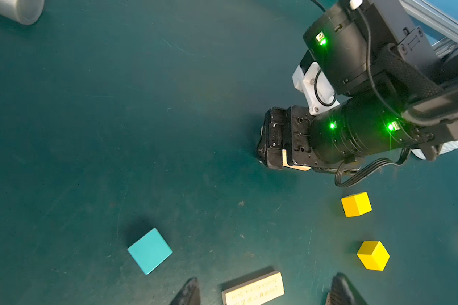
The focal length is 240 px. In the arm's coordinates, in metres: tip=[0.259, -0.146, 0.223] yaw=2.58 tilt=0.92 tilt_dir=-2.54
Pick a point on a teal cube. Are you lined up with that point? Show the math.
Teal cube: at (151, 250)
Spot straight below the gripper: (173, 260)
Gap right in the picture ~ -0.027 m
Gap up in the picture ~ 0.010 m
Picture right, in the arm's axes = (cos(yaw), sin(yaw)) = (cos(2.58), sin(2.58)) = (-0.846, 0.533)
Picture up, in the arm's axes = (-sin(yaw), cos(yaw)) = (-0.533, -0.846)
Move = gap right * picture right + gap up * picture up = -0.027 * (-0.846, 0.533) + 0.010 * (-0.533, -0.846) = (0.018, -0.023) m
Target = tip + move = (0.259, -0.146) + (0.018, -0.023) = (0.277, -0.169) m
Distance to move = sqrt(0.018**2 + (-0.023)**2) = 0.029 m
Lined up (within 0.02 m)? 0.029 >= 0.02, so no
